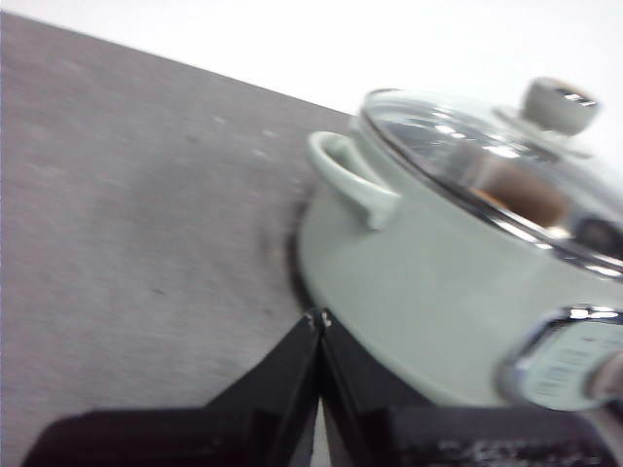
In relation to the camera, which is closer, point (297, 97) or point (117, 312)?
point (117, 312)

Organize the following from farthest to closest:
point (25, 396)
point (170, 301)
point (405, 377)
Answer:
point (170, 301) → point (405, 377) → point (25, 396)

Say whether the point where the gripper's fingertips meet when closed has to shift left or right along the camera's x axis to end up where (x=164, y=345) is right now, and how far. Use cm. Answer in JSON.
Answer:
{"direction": "left", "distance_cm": 8.7}

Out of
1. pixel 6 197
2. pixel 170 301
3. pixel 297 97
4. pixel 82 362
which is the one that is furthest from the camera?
pixel 297 97

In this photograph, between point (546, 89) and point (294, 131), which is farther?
point (294, 131)

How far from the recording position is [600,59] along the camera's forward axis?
0.841 m

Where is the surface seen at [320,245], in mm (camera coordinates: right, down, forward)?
(1, 8, 291)

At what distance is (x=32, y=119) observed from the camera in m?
0.401

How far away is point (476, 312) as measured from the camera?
0.226 m

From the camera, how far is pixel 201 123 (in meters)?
0.529

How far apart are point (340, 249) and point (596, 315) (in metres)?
0.137

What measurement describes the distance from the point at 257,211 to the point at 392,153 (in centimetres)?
19.2

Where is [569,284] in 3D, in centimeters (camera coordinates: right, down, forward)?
(12.0, 2.4, 21.2)

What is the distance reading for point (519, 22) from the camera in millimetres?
768

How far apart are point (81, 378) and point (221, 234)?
16.1cm

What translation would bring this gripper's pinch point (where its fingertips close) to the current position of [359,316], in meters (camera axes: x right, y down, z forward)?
(0.025, 0.023, 0.133)

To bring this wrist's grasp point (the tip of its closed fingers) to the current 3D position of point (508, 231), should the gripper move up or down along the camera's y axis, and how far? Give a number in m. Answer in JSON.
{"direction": "up", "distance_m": 0.028}

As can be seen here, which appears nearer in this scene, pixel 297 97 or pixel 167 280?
pixel 167 280

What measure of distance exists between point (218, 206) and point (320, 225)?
0.135 meters

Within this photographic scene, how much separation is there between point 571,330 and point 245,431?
21.3cm

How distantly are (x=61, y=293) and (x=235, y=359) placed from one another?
107 millimetres

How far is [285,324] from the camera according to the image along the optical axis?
0.987ft

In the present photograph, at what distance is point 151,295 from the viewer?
0.919 ft

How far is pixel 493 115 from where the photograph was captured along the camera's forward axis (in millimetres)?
296

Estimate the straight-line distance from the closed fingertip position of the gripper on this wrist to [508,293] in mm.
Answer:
127

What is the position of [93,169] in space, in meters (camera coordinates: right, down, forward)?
(-0.187, -0.053, 0.369)

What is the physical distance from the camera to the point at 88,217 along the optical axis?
31.8 cm
